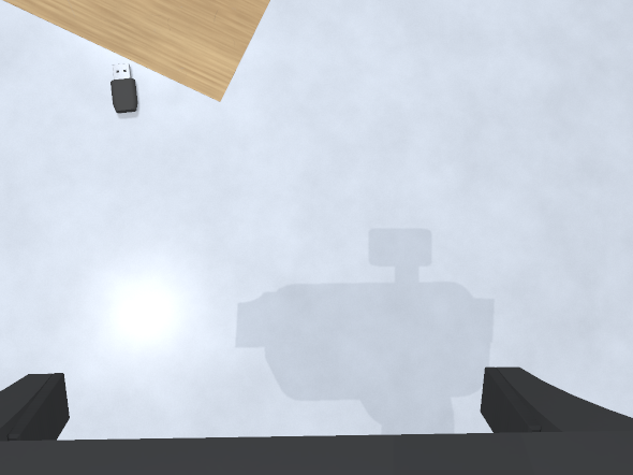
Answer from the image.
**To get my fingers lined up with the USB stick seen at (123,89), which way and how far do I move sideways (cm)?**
10.9 cm left or so.

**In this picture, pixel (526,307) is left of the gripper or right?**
It's right for pixel (526,307).

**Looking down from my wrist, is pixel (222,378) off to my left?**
yes

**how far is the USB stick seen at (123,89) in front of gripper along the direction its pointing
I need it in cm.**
29.6 cm from the fingertips.

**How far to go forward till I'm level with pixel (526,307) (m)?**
Roughly 0.258 m ahead of the tips.

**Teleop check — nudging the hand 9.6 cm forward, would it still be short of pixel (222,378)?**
yes

